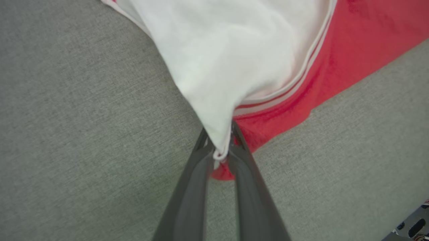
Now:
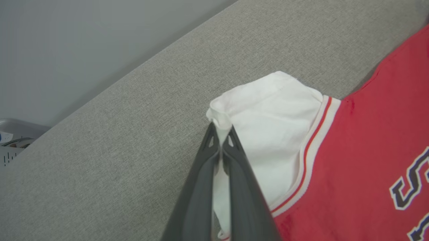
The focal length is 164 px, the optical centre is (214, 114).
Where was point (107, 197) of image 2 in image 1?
out of view
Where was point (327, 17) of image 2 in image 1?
out of view
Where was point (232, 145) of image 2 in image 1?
moved
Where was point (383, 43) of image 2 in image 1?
out of view
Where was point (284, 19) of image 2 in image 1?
out of view
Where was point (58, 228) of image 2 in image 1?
out of view
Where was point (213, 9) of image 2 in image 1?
out of view
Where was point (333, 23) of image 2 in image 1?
out of view
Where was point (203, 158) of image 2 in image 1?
on the gripper
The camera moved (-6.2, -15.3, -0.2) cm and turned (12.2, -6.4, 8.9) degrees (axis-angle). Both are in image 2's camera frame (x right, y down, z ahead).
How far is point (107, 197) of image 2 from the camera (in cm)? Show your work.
Same point in image 1: out of view, so can't triangulate
Depth by eye ≈ 15.8 cm
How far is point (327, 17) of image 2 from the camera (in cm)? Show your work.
Same point in image 1: out of view, so can't triangulate
Depth by eye ≈ 20.9 cm
